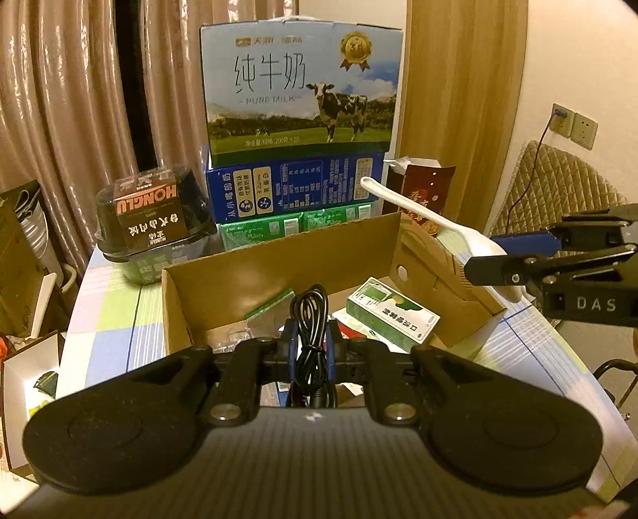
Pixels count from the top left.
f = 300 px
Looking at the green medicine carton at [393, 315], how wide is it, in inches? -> 2.6
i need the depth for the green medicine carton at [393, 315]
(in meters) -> 0.384
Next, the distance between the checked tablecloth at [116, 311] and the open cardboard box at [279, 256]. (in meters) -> 0.327
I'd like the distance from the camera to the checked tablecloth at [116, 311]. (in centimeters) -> 43.9
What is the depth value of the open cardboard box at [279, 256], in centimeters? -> 39.7
